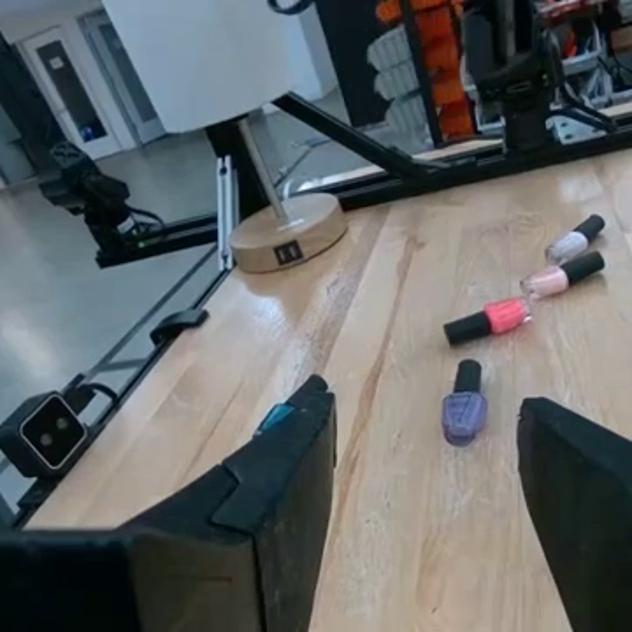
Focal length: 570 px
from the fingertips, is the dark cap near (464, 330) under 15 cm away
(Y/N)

N

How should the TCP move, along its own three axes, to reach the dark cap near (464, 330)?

5.7 cm right, 9.2 cm down and 27.6 cm forward

